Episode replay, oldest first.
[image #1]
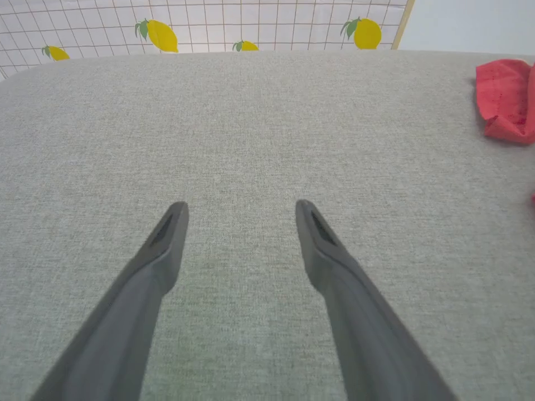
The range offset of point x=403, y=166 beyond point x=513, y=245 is 3.2cm.
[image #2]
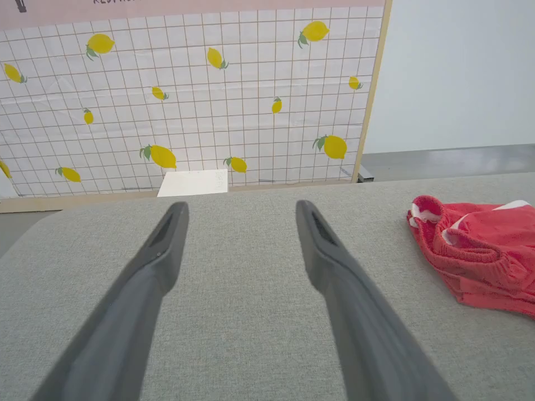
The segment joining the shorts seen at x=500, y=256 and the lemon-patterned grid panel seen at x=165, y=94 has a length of 82.1cm.
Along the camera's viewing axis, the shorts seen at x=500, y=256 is 26.1cm out.
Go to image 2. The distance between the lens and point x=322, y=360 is 23.5cm.
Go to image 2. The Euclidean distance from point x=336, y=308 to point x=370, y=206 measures 36.3cm.
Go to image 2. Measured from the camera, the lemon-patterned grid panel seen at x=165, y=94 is 78.2cm away.
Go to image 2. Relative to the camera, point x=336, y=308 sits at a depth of 8.0cm.
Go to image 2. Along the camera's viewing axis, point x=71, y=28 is 64.1cm out.
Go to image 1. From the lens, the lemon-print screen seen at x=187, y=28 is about 73.4cm away.
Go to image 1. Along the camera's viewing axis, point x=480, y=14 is 94.5cm out.
